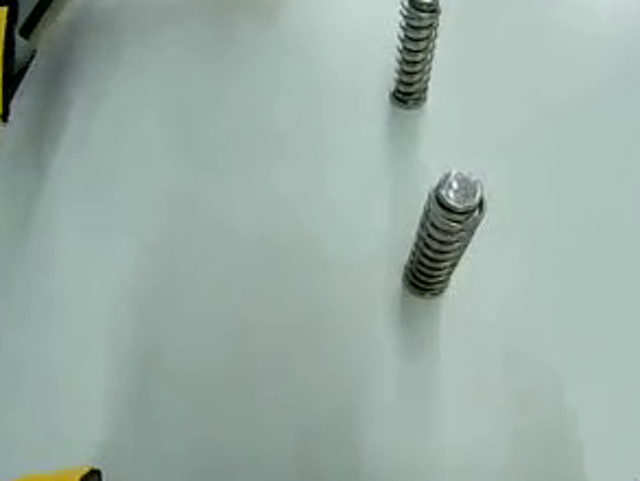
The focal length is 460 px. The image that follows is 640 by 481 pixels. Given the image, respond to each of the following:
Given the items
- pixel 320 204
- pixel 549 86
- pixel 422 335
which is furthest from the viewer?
pixel 549 86

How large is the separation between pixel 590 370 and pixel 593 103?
0.142 meters

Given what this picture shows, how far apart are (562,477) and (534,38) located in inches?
9.01

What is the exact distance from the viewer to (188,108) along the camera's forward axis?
8.28 inches

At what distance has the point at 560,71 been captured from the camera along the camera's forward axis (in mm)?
218

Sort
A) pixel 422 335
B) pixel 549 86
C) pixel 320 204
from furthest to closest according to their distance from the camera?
1. pixel 549 86
2. pixel 320 204
3. pixel 422 335

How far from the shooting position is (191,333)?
0.160m

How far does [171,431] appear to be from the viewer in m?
0.144

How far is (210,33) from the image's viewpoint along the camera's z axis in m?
0.237

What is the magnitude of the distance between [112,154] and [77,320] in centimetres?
8.0

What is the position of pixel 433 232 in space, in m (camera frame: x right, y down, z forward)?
(0.033, -0.002, 0.132)

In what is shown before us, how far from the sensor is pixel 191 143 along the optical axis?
200mm

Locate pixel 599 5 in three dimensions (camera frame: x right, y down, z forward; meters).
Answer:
(0.193, -0.170, 0.253)

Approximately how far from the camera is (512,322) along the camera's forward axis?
157mm

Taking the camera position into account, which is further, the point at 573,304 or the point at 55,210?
the point at 55,210

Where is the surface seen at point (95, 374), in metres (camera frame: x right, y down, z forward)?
(-0.085, 0.049, 0.154)

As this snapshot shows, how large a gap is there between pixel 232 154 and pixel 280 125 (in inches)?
0.99

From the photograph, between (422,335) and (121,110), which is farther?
(121,110)

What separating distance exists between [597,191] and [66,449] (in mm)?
244

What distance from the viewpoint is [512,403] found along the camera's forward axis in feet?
0.471

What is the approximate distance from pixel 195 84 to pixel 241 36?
0.041 m

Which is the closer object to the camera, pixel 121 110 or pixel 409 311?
pixel 409 311

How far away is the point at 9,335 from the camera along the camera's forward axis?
16.2 cm
